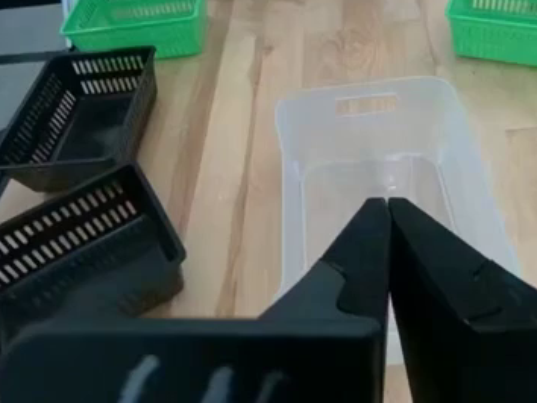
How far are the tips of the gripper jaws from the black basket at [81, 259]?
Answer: About 356 mm from the black basket at [81, 259].
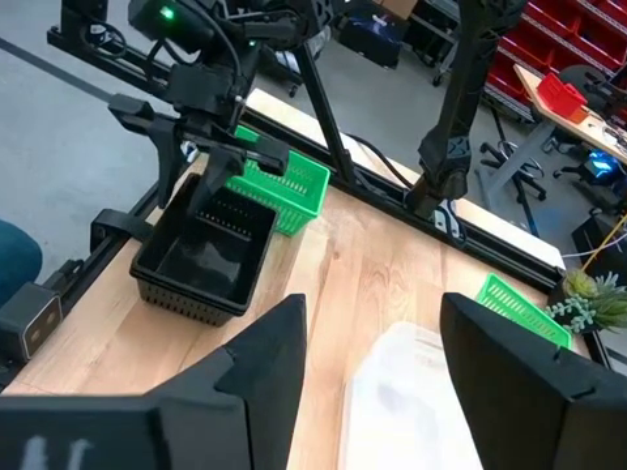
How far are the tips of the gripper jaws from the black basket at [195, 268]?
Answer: About 392 mm from the black basket at [195, 268].
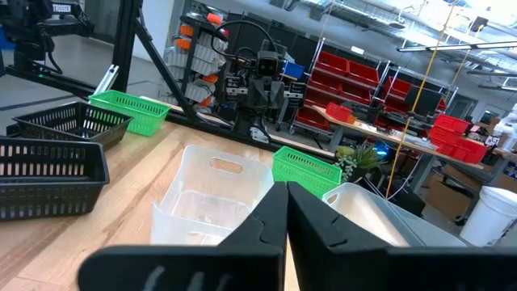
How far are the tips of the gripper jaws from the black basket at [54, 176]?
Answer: About 376 mm from the black basket at [54, 176].
